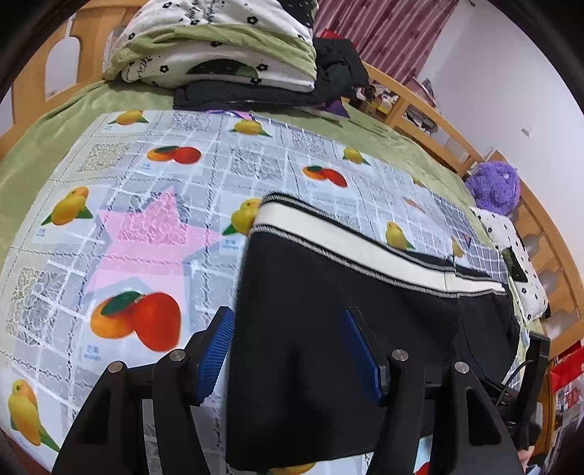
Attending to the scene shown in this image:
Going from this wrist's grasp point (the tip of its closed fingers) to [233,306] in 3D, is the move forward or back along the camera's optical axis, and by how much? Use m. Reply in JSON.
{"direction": "forward", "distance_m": 0.060}

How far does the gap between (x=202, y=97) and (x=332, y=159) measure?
327 mm

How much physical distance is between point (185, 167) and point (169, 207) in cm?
7.8

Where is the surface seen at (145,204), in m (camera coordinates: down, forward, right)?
(-0.056, 0.214, -0.162)

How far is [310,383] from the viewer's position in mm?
156

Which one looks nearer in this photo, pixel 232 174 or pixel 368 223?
pixel 232 174

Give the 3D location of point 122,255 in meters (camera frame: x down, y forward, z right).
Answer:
(0.002, 0.171, -0.157)

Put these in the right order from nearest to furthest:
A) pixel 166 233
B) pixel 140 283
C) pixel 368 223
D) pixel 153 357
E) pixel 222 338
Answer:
pixel 222 338, pixel 153 357, pixel 140 283, pixel 166 233, pixel 368 223

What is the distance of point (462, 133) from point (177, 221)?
2.133 metres

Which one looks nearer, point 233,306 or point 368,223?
point 233,306

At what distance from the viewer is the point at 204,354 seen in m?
0.078

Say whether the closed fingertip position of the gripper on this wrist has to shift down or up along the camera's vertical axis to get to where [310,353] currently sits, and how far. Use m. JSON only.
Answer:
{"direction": "down", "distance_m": 0.047}

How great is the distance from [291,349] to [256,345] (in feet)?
0.091

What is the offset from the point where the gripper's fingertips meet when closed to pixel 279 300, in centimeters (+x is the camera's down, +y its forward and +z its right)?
(0.4, 5.5, -0.8)

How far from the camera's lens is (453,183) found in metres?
0.931

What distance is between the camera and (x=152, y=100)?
1.206ft

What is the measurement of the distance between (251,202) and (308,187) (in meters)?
0.103

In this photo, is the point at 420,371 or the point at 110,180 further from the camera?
the point at 110,180

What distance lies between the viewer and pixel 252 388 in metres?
0.140

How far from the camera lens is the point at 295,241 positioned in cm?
21.6

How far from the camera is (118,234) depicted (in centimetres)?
18.1

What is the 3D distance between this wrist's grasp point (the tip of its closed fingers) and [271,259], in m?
0.079

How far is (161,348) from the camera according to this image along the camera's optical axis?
14.3 centimetres

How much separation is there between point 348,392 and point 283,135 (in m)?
0.443

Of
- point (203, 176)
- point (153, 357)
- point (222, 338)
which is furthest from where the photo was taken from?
point (203, 176)

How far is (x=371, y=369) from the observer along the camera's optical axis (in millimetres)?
71

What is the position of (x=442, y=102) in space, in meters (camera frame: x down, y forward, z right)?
(-1.497, 1.441, 1.517)
